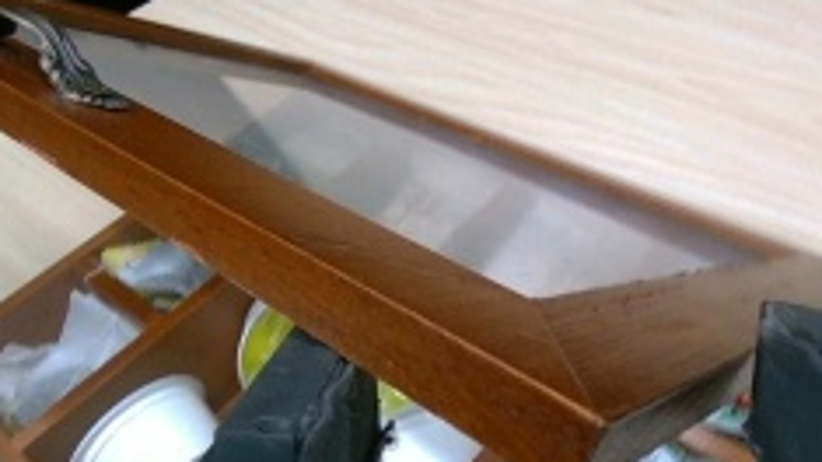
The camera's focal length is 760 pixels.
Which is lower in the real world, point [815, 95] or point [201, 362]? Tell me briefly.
The one that's lower is point [815, 95].
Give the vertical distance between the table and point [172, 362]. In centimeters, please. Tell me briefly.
Measured up from the table, point [172, 362] is at 4.1 cm.
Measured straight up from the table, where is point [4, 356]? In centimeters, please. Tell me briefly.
Point [4, 356] is 3.7 cm above the table.
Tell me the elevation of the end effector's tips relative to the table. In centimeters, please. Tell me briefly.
The tool tip's height over the table is 15.0 cm.
